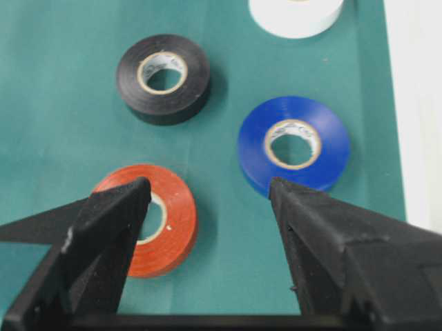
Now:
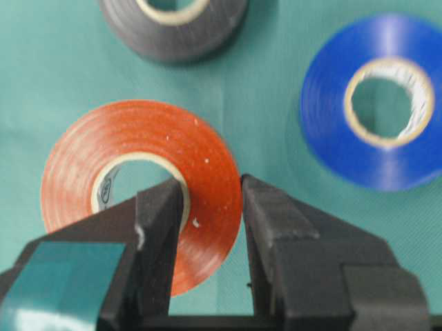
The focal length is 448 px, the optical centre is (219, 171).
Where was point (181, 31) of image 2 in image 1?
[166, 99]
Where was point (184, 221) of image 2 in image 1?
moved
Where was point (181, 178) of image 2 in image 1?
moved
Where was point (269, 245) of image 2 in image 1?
on the gripper
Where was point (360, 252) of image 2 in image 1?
on the gripper
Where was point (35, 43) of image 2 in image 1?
[70, 108]
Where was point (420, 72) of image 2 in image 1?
[312, 127]
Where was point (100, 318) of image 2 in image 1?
on the gripper
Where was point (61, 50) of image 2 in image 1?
[86, 113]
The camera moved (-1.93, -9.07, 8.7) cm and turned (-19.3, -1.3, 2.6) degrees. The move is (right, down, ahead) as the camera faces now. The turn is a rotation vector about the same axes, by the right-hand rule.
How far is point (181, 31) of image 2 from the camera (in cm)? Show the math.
Same point in image 1: (166, 99)
Lens distortion: small
Without the rotation = (166, 99) rotated by (19.3, 1.3, -2.6) degrees = (163, -68)
Disparity in y = -68 - 31 = -99 px
Pixels from centre = -68 - 171 = -239 px
Depth = (focal length * move down - pixels from centre * move ahead) / disparity = (448 * (-9.07) - (-239) * 8.7) / (-99) = (-4063.36 - (-2079.3)) / (-99) = -1984.06 / (-99) = 20.0 cm
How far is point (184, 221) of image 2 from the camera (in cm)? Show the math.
Same point in image 1: it moved, so can't triangulate
Depth by eye ~ 15.2 cm
